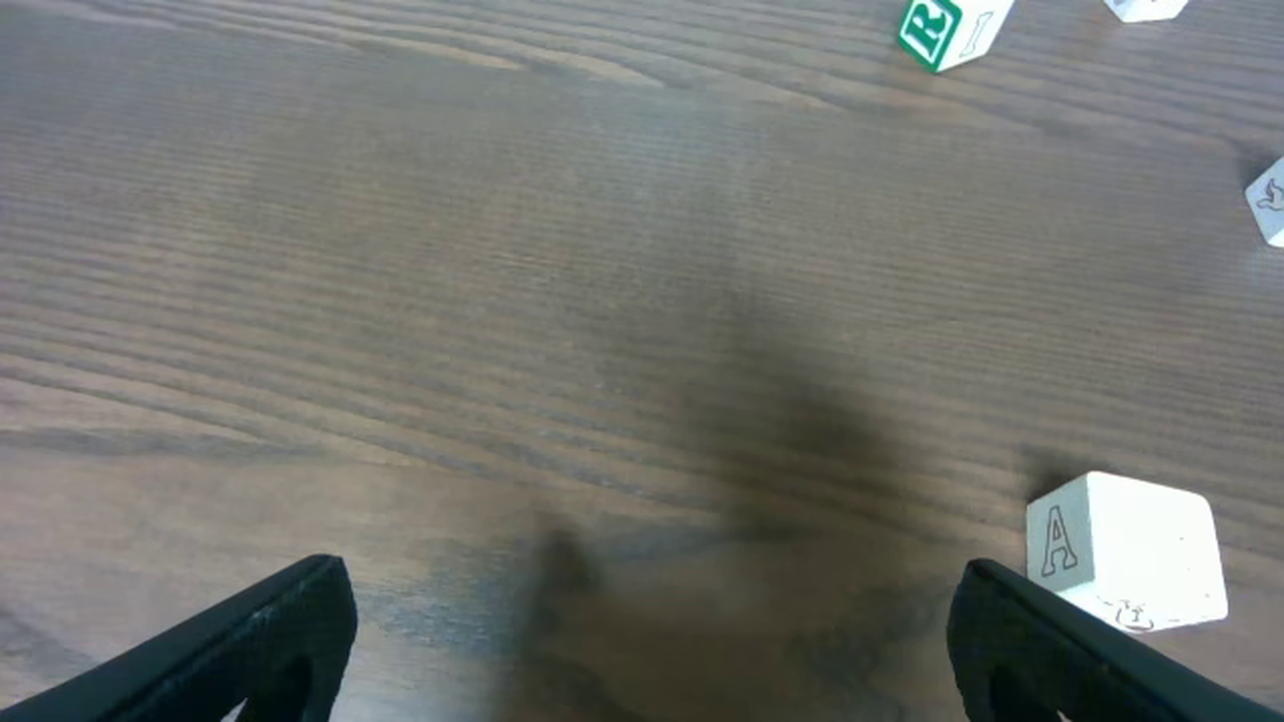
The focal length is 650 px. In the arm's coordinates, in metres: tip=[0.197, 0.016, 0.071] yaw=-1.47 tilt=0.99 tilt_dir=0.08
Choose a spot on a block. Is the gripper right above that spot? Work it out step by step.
Block: pixel (1120, 534)
Going straight down, the gripper lands at: (631, 658)
Offset right in the picture: about 0.116 m
Offset up in the picture: about 0.025 m
Picture right, in the arm's axes = (cos(yaw), sin(yaw)) = (cos(-1.47), sin(-1.47)) = (0.101, -0.995)
Picture up, in the arm's axes = (-sin(yaw), cos(yaw)) = (0.995, 0.101)
Move = offset right * picture right + offset up * picture up = 0.116 * (0.101, -0.995) + 0.025 * (0.995, 0.101) = (0.037, -0.113) m
Target = tip + move = (0.197, 0.016) + (0.037, -0.113) = (0.234, -0.097) m
Length of the move = sqrt(0.037^2 + (-0.113)^2) = 0.119 m
Lined up (within 0.02 m)? 0.119 >= 0.02, so no
